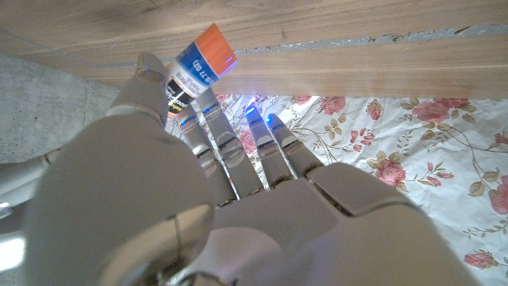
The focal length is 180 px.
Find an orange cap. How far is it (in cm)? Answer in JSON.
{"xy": [212, 44], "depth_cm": 11.3}
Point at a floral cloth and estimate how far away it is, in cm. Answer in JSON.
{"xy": [427, 143], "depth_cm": 39.4}
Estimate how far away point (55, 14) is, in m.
0.268
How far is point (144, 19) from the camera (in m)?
0.252
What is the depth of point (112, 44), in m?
0.343
